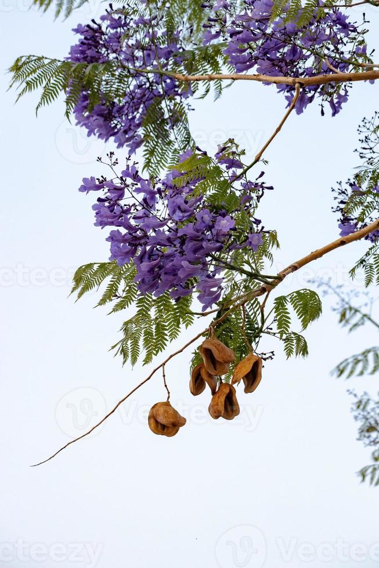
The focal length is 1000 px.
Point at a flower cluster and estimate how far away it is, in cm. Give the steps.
Position in the image: (175, 228)
Opposite edges: (79, 189), (260, 243)
Size in the image = sqrt((260 - 79)**2 + (243 - 189)**2) = 189 px
Actual size ~ 26.9 cm
Depth = focal length * actual size / size in the image = 1000 * 26.9 / 189 = 142.3 cm
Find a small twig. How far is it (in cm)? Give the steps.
Position in the image: (274, 133)
Opposite edges: (236, 179), (299, 83)
Size in the image = sqrt((299 - 236)**2 + (179 - 83)**2) = 115 px
Actual size ~ 16.9 cm
Depth = focal length * actual size / size in the image = 1000 * 16.9 / 115 = 147.0 cm
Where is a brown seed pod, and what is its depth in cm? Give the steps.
Position in the image: (216, 356)
Opposite edges: (206, 339), (225, 372)
Size in the image = sqrt((225 - 206)**2 + (372 - 339)**2) = 38 px
Actual size ~ 5.1 cm
Depth = focal length * actual size / size in the image = 1000 * 5.1 / 38 = 134.2 cm
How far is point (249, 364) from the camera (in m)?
1.329
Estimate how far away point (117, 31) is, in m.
1.849
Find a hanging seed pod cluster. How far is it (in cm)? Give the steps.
Position in the image: (215, 383)
Opposite edges: (152, 431), (255, 355)
Size in the image = sqrt((255 - 152)**2 + (431 - 355)**2) = 128 px
Actual size ~ 17.2 cm
Depth = focal length * actual size / size in the image = 1000 * 17.2 / 128 = 134.4 cm
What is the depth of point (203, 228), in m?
1.396
